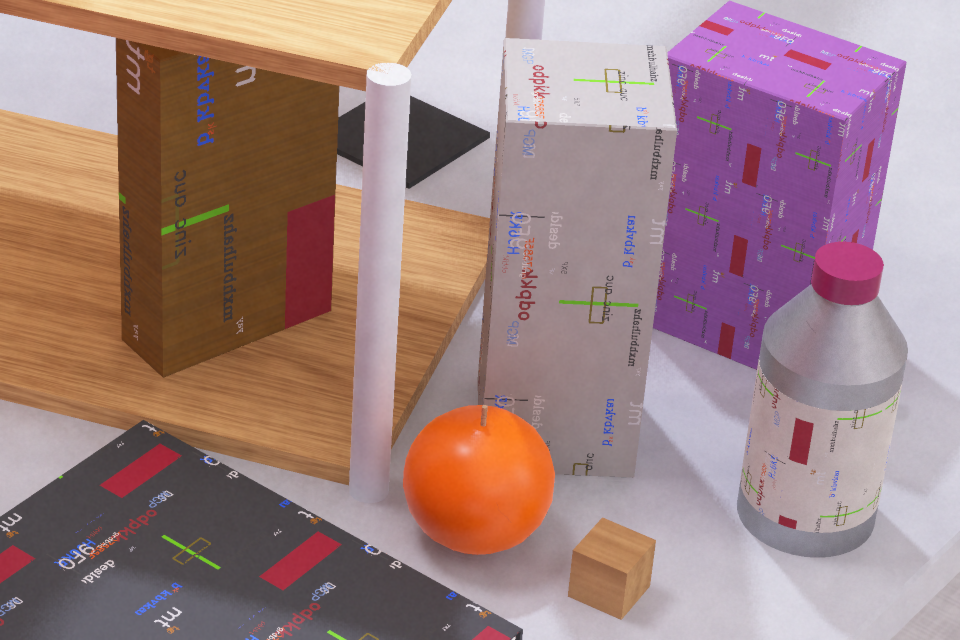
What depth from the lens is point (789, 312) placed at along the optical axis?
1174 mm

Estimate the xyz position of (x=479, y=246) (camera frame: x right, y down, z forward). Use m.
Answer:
(0.000, -0.038, 1.384)

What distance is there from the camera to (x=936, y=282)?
140.2 centimetres

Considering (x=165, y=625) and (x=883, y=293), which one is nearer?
(x=165, y=625)

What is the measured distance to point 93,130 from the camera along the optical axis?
1452mm

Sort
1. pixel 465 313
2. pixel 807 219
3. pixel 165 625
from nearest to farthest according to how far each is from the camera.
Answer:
pixel 165 625 → pixel 807 219 → pixel 465 313

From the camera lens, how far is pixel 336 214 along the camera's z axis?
1.40m

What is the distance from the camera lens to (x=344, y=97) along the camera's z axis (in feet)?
4.98

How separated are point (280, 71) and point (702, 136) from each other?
0.813 ft

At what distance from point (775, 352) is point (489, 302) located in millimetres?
136

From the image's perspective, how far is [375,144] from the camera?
1114 mm

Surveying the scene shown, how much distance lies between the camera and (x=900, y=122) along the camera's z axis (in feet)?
5.03

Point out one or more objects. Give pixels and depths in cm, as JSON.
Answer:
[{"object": "bottle", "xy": [823, 410], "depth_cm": 116.6}]

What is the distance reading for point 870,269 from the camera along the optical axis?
115.4 centimetres

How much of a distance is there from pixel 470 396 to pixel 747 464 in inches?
6.03

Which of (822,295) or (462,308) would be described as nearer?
(822,295)

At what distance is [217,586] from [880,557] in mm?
305

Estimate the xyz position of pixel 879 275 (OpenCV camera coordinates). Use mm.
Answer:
(173, -19, 1152)
